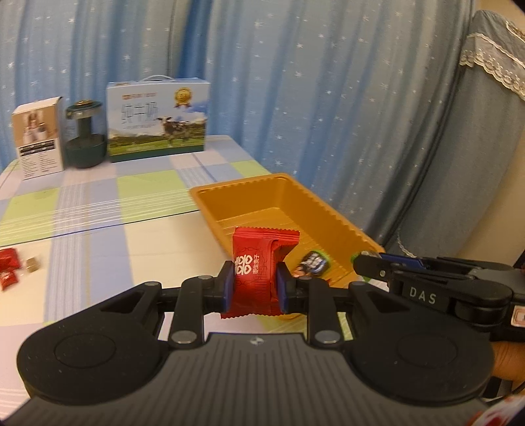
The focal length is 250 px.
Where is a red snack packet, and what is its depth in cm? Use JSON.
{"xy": [259, 265], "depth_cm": 13.9}
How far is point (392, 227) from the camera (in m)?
1.295
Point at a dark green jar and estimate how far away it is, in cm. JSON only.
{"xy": [85, 144], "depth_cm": 49.5}
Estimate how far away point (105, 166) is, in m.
0.540
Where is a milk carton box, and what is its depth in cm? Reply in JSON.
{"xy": [157, 128], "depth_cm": 58.5}
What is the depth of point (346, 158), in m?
1.102
